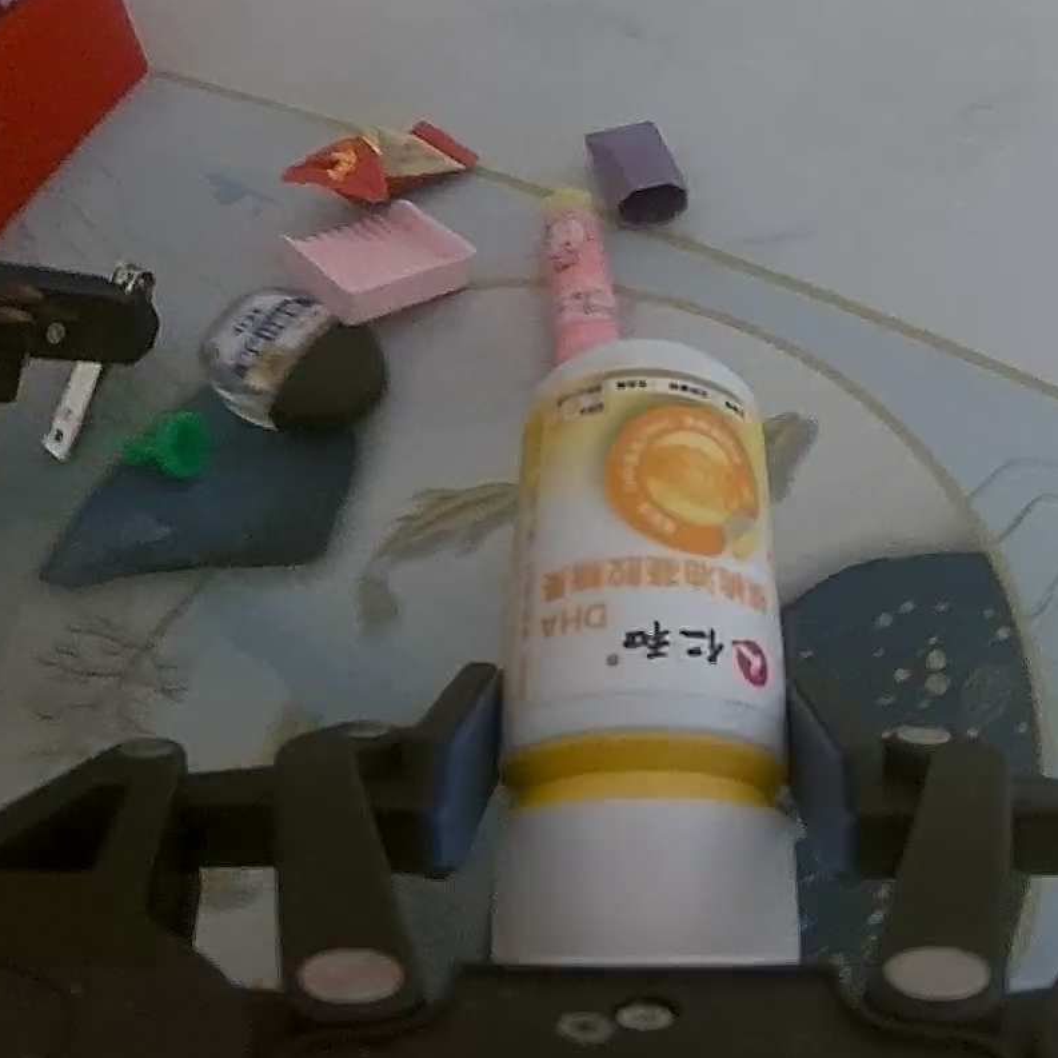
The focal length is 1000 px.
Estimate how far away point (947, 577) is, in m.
0.213
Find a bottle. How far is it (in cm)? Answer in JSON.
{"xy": [650, 535], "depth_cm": 13.5}
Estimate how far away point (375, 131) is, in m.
0.283
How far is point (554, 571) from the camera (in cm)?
13.5
